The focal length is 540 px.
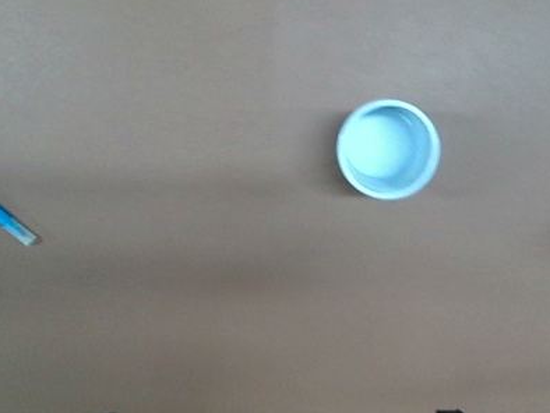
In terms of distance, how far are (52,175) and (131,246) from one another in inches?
4.69

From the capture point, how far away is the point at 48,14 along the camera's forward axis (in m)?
0.598

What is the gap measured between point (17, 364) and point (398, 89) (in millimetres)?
560

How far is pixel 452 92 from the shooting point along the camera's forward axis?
55.6cm

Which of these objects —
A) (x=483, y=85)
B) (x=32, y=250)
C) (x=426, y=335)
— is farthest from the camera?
(x=32, y=250)

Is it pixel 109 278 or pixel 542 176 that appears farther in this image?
pixel 109 278

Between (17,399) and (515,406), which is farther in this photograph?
(17,399)

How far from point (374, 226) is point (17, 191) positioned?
1.340ft

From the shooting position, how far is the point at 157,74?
59.4 centimetres

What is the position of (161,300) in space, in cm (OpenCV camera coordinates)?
(-13.2, 11.1, 63.9)

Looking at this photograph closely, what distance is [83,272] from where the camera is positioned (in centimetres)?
64.5

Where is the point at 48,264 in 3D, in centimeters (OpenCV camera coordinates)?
(-26.5, 6.8, 64.9)

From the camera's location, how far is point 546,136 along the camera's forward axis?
0.551m

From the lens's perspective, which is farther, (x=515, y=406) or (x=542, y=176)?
(x=515, y=406)

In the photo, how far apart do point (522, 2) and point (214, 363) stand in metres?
0.521

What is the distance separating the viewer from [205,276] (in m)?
0.627

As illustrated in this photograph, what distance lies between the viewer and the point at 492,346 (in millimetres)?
598

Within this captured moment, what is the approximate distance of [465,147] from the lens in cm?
56.4

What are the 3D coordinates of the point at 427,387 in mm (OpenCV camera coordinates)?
(180, 213, 616)

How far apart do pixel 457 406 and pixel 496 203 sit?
0.247 meters

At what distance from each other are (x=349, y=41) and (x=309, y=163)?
134 mm

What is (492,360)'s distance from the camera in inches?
23.65

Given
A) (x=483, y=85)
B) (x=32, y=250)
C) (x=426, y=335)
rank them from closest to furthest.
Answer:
(x=483, y=85)
(x=426, y=335)
(x=32, y=250)
